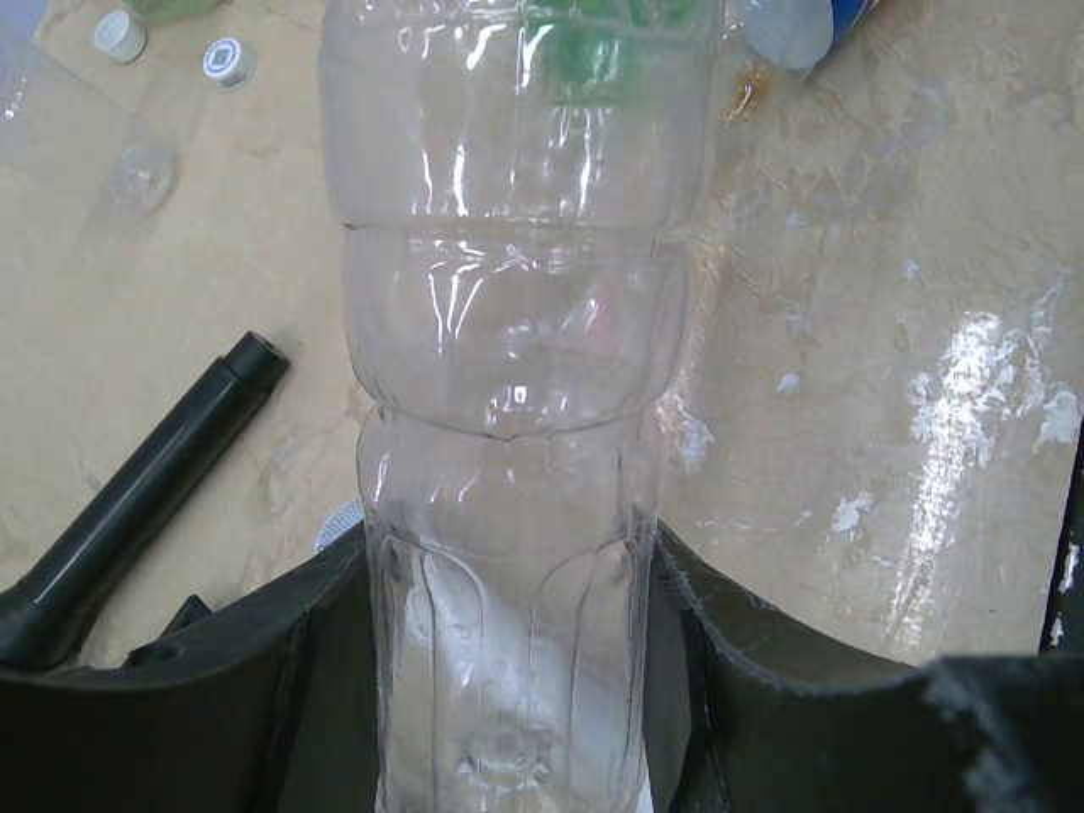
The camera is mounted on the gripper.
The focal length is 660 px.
Considering the gripper fingers open to 1.4 cm, is the round white cap at pixel (227, 60) narrow enough to fit between them?
Options: No | Yes
Answer:
No
So if the round white cap at pixel (227, 60) were to go to where the bottle at pixel (77, 143) is, what's that move in the camera's left/right, up/down and forward/back?
Options: right: 6.8 cm, up: 6.8 cm, back: 3.8 cm | left: 6.8 cm, down: 6.8 cm, back: 3.8 cm | right: 6.8 cm, down: 6.8 cm, back: 3.8 cm | left: 6.8 cm, up: 6.8 cm, back: 3.8 cm
Answer:
left: 6.8 cm, down: 6.8 cm, back: 3.8 cm
